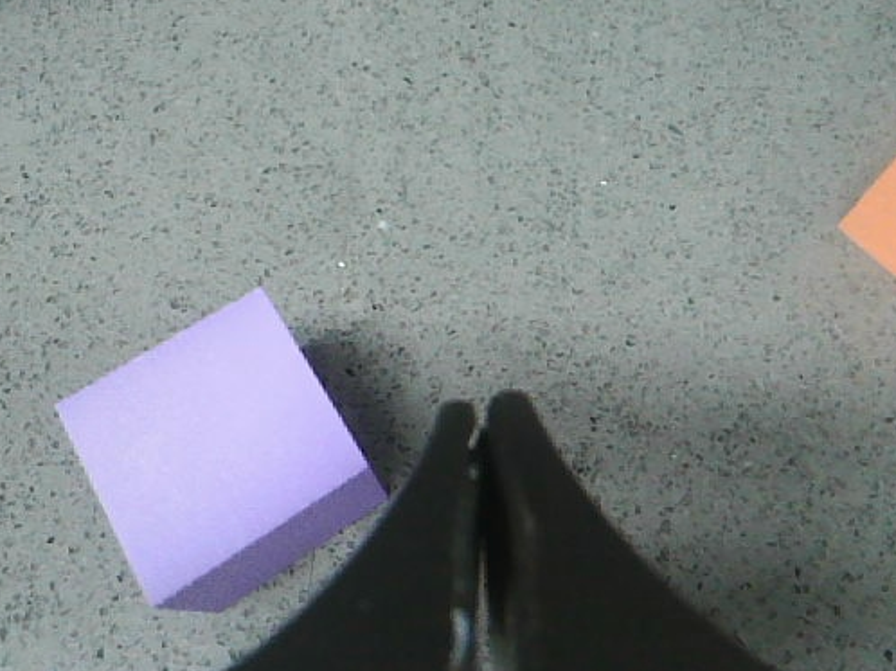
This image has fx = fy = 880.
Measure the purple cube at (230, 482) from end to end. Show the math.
Physical span ≈ 7.6 cm
Opposite edges: (153, 349), (281, 570)
Span in pixels = √((281 - 153)² + (570 - 349)²) = 255 px
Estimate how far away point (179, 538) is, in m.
0.222
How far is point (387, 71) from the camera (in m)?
0.350
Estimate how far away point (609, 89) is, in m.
0.349
